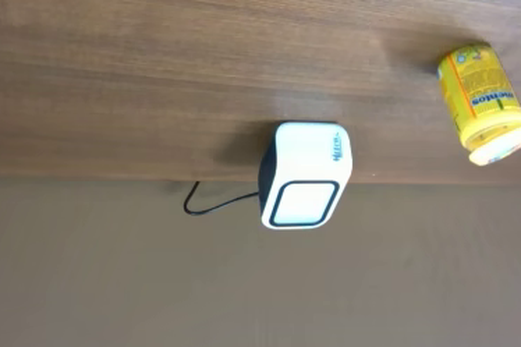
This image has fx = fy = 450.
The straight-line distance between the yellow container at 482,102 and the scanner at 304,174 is 19.1 centimeters.
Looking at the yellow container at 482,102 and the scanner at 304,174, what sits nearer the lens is the yellow container.
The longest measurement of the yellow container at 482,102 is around 10.5 centimeters.
